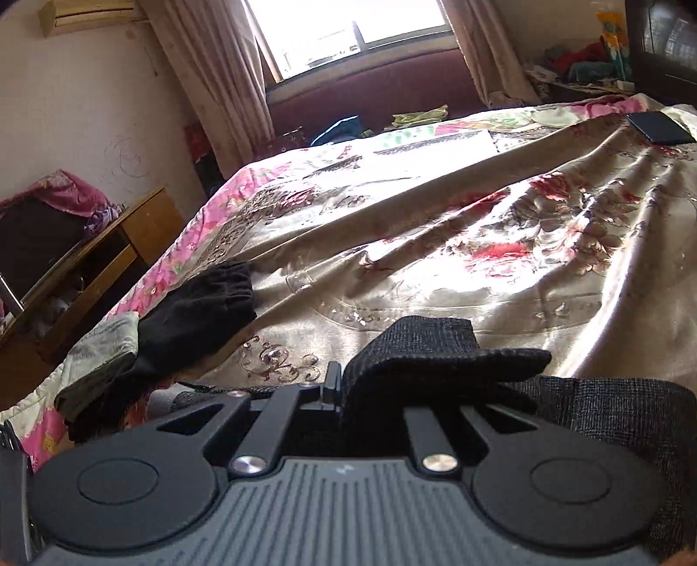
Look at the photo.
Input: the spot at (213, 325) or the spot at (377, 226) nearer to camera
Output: Of the spot at (213, 325) and the spot at (377, 226), the one in front from the camera's view is the spot at (213, 325).
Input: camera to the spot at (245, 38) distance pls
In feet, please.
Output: The spot at (245, 38) is at a depth of 5.5 feet.
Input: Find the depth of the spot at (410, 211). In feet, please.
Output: In this image, the depth of the spot at (410, 211) is roughly 1.6 feet.
